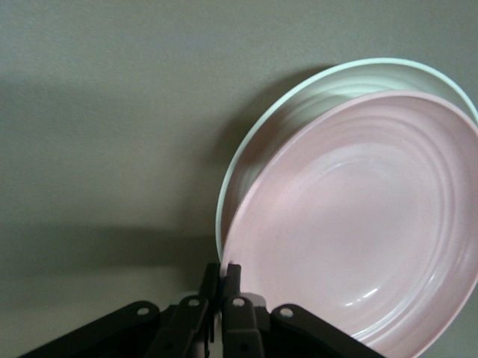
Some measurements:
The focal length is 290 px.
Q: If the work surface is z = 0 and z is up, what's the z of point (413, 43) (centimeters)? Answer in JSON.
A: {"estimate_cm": 0.0}
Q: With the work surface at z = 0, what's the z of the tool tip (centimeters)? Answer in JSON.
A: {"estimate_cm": 3.9}
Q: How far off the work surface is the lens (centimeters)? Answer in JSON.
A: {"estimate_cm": 17.8}
